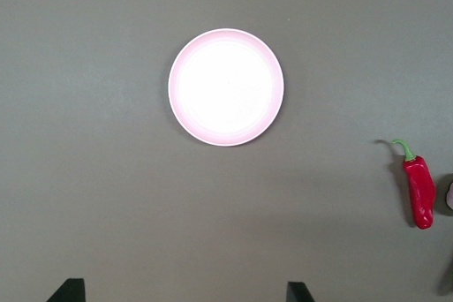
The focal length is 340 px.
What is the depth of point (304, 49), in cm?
59.7
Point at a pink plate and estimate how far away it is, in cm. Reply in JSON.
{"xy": [226, 86], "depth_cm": 60.2}
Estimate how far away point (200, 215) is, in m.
0.640
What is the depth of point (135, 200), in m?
0.640
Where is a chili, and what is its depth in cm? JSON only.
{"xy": [420, 188], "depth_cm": 59.0}
